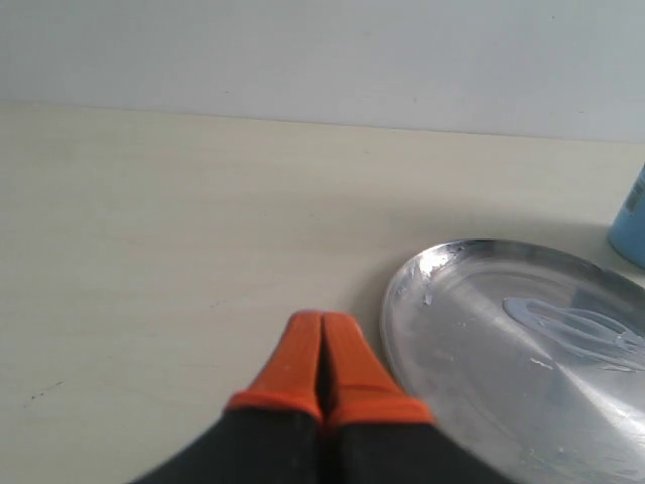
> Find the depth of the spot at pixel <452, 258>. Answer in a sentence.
It's about 437 millimetres away.
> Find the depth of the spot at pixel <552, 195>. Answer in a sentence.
It's about 582 millimetres away.
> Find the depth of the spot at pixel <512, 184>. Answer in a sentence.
It's about 596 millimetres away.
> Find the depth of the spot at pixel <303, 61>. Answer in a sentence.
It's about 623 millimetres away.
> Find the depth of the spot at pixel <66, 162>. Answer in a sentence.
It's about 517 millimetres away.
